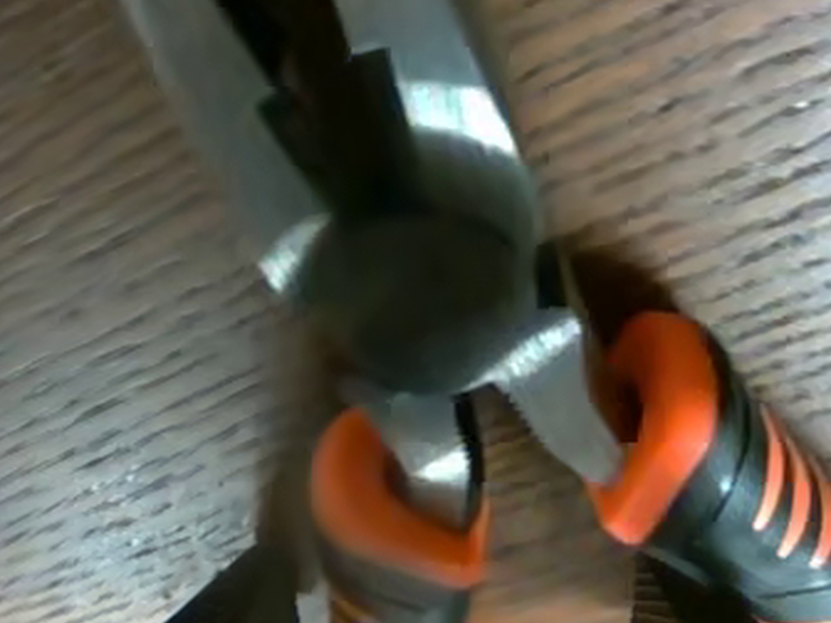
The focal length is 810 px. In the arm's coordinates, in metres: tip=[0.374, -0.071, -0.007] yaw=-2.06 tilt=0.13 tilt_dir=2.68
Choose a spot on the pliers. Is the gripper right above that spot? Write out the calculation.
Pliers: pixel (374, 211)
Spot straight below the gripper: (461, 585)
Offset right in the picture ≈ -0.006 m
Offset up in the picture ≈ 0.054 m
Picture right, in the arm's axes = (cos(yaw), sin(yaw)) = (cos(-2.06), sin(-2.06)) = (-0.470, -0.883)
Picture up, in the arm's axes = (-sin(yaw), cos(yaw)) = (0.883, -0.470)
Move = offset right * picture right + offset up * picture up = -0.006 * (-0.470, -0.883) + 0.054 * (0.883, -0.470) = (0.051, -0.020) m
Goal = tip + move = (0.374, -0.071) + (0.051, -0.020) = (0.425, -0.091) m
Distance to move = sqrt(0.051^2 + (-0.020)^2) = 0.055 m
Lined up (within 0.02 m)? 0.055 >= 0.02, so no
